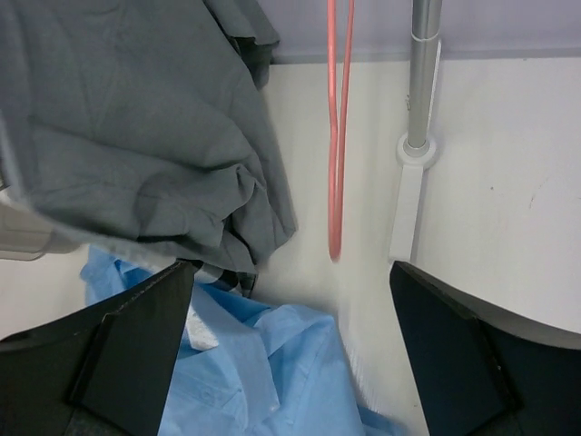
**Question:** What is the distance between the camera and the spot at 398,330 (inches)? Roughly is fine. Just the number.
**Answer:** 19

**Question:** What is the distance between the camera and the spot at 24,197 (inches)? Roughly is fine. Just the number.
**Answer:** 10

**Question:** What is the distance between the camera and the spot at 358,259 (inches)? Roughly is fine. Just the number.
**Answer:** 20

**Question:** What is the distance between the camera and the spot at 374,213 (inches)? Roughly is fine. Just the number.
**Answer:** 21

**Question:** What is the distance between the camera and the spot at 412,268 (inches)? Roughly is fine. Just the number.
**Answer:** 5

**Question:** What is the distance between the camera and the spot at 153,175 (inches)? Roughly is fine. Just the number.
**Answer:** 14

